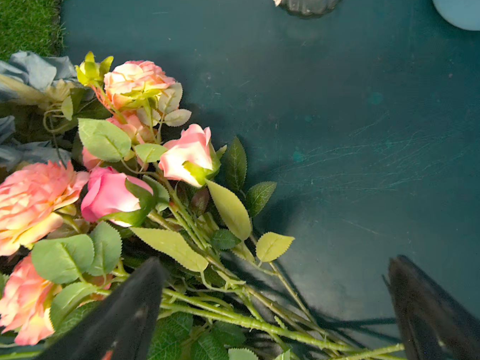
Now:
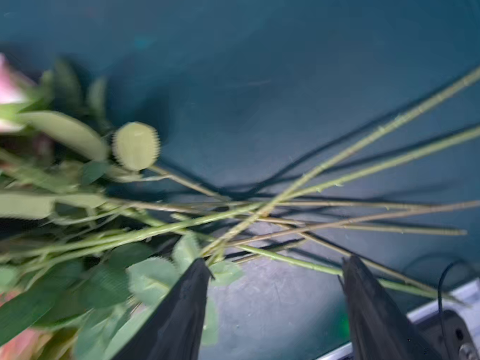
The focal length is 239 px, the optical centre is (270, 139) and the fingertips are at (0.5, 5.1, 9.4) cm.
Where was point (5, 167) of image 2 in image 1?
[172, 204]
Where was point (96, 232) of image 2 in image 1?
[206, 294]
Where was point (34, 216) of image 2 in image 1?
[190, 267]
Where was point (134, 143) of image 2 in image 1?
[272, 241]
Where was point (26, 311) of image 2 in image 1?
[157, 350]
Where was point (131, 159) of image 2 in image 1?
[262, 251]
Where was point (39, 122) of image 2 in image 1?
[215, 189]
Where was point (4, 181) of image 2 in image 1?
[167, 215]
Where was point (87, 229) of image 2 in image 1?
[204, 289]
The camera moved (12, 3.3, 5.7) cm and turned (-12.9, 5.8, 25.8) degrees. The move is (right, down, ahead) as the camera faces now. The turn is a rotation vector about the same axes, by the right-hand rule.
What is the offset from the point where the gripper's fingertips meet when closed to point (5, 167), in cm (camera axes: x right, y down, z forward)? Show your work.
Same point in image 1: (172, 204)
Lens distortion: small
With the camera's turn undone = (172, 204) rotated by (12.9, -5.8, -25.8) degrees = (176, 192)
Parallax in x = 176 - 5 = 171 px
Pixels from centre = 176 - 270 = -94 px
Depth = (focal length · move right - pixels from centre · move ahead) / parallax = (239 · 12 - (-94) · 5.7) / 171 = (2868 - (-535.8)) / 171 = 3403.8 / 171 = 19.9 cm
Right of the camera ≈ -22.2 cm
Down from the camera ≈ 2.2 cm
From the fingertips = (right, down, depth) - fingertips = (-22.2, 2.2, 19.9) - (0.5, 5.1, 9.4) = (-22.7, -2.9, 10.5) cm
Between the fingers? no
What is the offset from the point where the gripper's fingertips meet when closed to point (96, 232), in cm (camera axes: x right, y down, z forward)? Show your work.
Same point in image 1: (206, 294)
Lens distortion: small
With the camera's turn undone = (206, 294) rotated by (12.9, -5.8, -25.8) degrees = (245, 245)
Parallax in x = 245 - 96 = 149 px
Pixels from centre = 245 - 270 = -25 px
Depth = (focal length · move right - pixels from centre · move ahead) / parallax = (239 · 12 - (-25) · 5.7) / 149 = (2868 - (-142.5)) / 149 = 3010.5 / 149 = 20.2 cm
Right of the camera ≈ -14.8 cm
Down from the camera ≈ 7.3 cm
From the fingertips = (right, down, depth) - fingertips = (-14.8, 7.3, 20.2) - (0.5, 5.1, 9.4) = (-15.3, 2.2, 10.8) cm
Between the fingers? no
